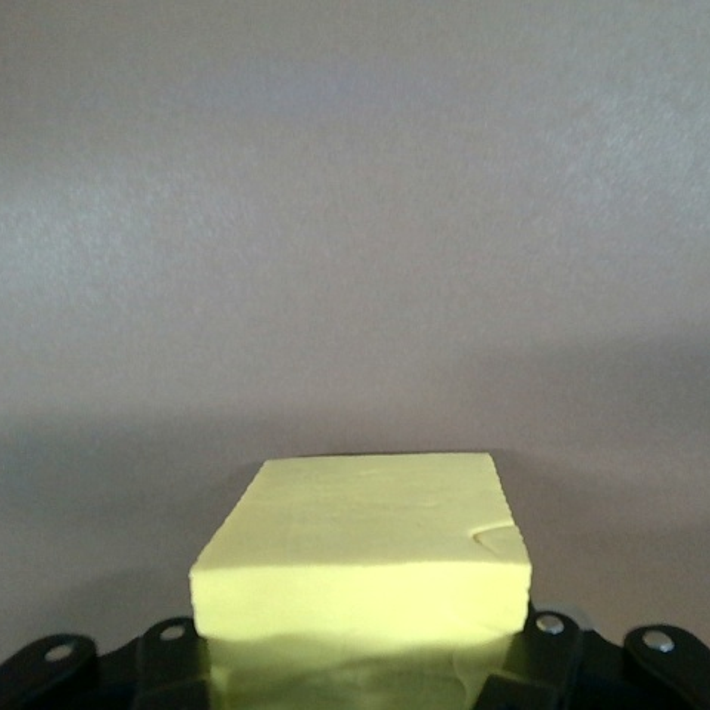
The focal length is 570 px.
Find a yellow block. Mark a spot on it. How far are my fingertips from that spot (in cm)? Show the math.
Where the fingertips would meet: pixel (376, 565), depth: about 16.4 cm
Yellow block: pixel (360, 583), depth: about 10.4 cm
Forward = object depth - fingertip depth = 10.4 - 16.4 = -6.0 cm
Right of the fingertips: about 0.1 cm
Down from the fingertips: about -1.9 cm
Distance = sqrt(forward^2 + right^2 + down^2) = sqrt((-6.0)^2 + 0.1^2 + (-1.9)^2) = 6.3 cm
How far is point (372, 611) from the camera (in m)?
0.105
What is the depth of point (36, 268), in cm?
16.9
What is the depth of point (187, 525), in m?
0.175
